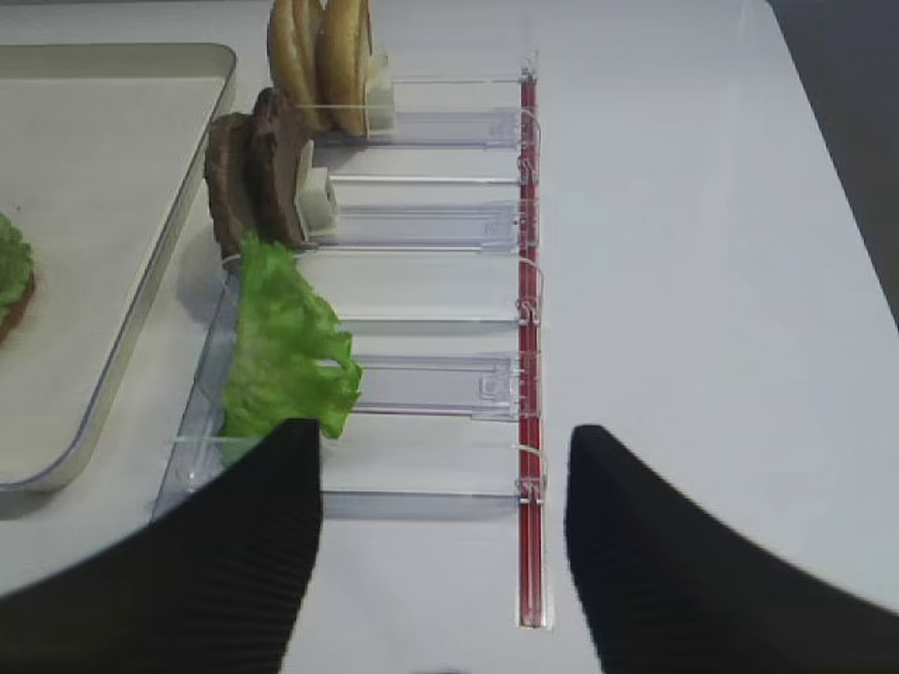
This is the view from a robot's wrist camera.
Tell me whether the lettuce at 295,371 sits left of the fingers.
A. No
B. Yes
B.
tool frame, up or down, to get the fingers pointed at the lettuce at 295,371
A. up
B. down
B.
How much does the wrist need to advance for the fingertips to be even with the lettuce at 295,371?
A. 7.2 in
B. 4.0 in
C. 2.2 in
A.
